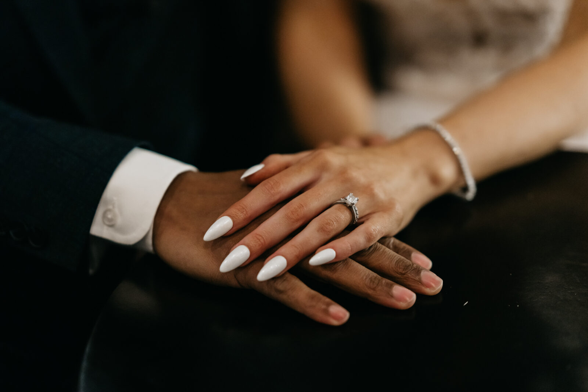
Ranking the thin silver bracelet @ (461, 159) and the white shirt cuff @ (136, 197) by distance from the camera, which comes out farther?
Answer: the thin silver bracelet
